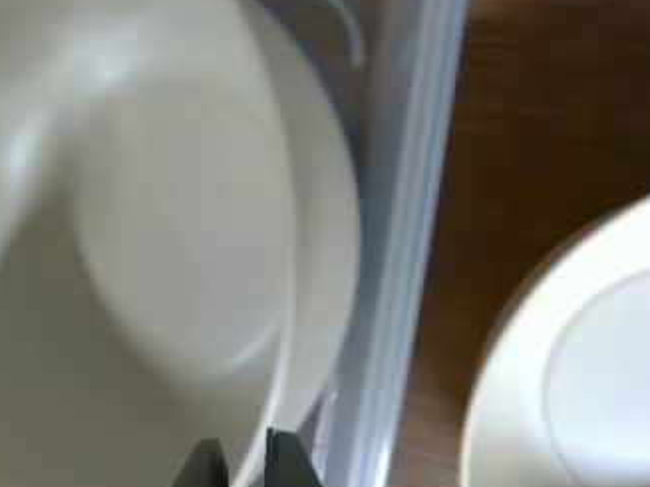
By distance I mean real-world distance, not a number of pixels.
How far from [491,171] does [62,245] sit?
0.498ft

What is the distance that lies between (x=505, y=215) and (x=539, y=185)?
0.015 m

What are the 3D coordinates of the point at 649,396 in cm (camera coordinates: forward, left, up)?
(24.4, -11.1, -5.3)

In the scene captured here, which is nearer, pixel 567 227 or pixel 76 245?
pixel 76 245

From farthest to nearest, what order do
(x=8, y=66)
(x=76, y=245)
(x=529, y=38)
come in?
(x=529, y=38)
(x=76, y=245)
(x=8, y=66)

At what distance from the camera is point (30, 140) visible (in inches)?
7.93

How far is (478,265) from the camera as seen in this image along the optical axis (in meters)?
0.242

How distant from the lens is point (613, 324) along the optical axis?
0.241 m

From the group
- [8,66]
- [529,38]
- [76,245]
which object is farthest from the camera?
[529,38]

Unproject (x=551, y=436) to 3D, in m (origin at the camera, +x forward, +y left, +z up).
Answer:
(0.247, -0.080, -0.069)

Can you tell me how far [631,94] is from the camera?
232mm

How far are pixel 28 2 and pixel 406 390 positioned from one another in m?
0.185

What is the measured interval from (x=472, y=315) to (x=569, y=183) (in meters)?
0.056

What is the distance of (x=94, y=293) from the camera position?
0.212 meters

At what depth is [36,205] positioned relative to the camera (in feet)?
0.679

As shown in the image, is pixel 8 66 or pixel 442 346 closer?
pixel 8 66

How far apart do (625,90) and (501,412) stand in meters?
0.116

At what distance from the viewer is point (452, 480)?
0.826 feet

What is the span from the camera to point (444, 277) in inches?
9.56

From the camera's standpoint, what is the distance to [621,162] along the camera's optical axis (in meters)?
0.235

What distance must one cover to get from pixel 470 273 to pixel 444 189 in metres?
0.032

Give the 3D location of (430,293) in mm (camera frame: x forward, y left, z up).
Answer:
(244, -37, -18)
